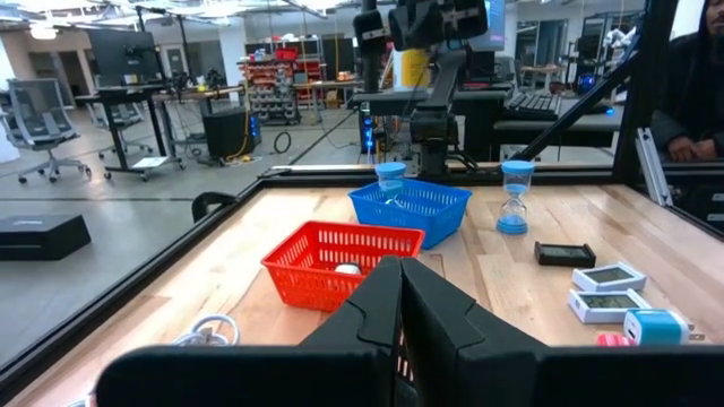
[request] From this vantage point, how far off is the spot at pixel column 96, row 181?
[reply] Looks like 341.5 cm.
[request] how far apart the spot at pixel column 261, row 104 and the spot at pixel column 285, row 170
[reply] Just about 373.9 cm.
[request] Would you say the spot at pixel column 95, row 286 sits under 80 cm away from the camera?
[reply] no
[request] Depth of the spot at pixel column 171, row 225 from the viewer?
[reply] Around 244.4 cm.
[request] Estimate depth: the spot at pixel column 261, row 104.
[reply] Its depth is about 427.9 cm.
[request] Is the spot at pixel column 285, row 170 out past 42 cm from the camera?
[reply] yes
